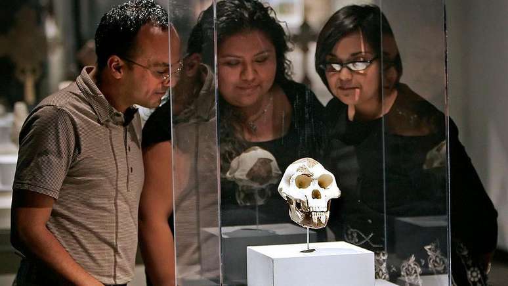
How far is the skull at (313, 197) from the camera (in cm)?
727.0
